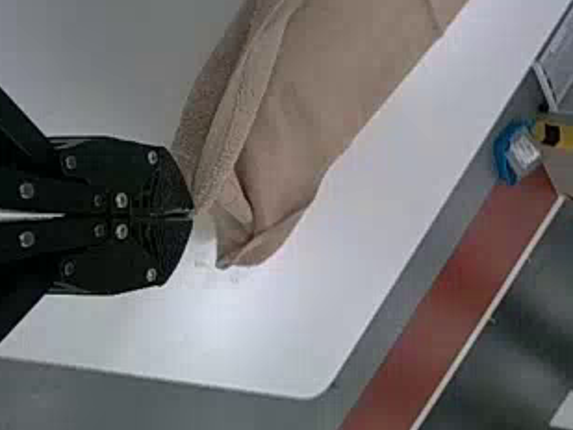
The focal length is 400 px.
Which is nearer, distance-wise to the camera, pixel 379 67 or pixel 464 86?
pixel 379 67

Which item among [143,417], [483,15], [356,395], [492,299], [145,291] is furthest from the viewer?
[492,299]

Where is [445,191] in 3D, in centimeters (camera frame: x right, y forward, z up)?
(25.1, 61.0, 3.7)

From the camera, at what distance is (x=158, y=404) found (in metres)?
1.516

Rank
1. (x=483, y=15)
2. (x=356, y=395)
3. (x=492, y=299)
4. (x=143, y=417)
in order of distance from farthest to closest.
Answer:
(x=492, y=299)
(x=356, y=395)
(x=143, y=417)
(x=483, y=15)

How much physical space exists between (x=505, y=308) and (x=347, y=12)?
10.115 ft

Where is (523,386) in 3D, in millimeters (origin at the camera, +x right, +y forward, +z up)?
(2403, 3836, -1741)

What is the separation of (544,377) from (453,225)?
3300 mm

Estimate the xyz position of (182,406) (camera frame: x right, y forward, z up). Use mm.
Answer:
(-391, 1578, -732)

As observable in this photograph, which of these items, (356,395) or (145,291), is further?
(356,395)

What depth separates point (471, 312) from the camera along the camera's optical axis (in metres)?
2.587

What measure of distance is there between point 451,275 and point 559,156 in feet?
3.054

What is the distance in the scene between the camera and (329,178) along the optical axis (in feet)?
1.578

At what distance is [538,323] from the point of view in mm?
3389

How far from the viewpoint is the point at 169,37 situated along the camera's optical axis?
1.123 ft

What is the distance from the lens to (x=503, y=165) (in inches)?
80.17

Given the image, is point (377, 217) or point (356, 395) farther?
point (356, 395)

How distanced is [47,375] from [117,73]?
1.241 m

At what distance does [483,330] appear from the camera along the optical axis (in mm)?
2798

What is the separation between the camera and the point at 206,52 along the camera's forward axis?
359mm

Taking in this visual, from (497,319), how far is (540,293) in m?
0.622

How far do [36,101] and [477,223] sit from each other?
229.4cm

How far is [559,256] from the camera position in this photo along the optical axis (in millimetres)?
3087
